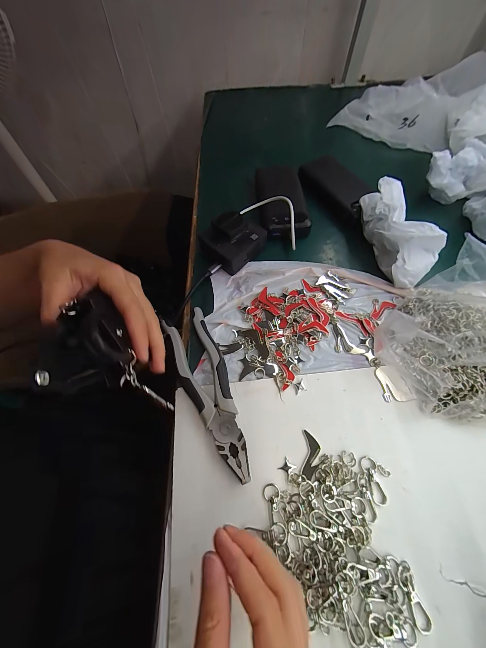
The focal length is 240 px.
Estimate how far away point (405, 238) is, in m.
0.292
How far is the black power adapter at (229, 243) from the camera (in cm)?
34.9
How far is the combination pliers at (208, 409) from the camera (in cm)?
26.7
